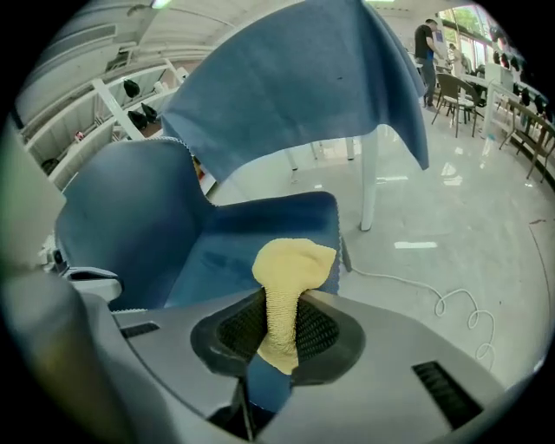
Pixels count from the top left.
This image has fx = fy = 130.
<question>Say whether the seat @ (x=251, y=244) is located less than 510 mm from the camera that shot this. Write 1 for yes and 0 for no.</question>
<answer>1</answer>
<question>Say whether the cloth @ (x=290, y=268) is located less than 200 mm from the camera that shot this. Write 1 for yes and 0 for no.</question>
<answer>1</answer>
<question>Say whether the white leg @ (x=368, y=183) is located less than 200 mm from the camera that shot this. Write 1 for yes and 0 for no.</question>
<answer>0</answer>
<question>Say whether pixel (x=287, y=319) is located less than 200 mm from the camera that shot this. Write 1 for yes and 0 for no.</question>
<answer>1</answer>
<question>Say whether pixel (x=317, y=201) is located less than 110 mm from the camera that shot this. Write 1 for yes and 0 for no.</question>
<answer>0</answer>
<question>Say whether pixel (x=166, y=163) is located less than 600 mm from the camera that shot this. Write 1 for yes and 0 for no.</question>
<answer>1</answer>
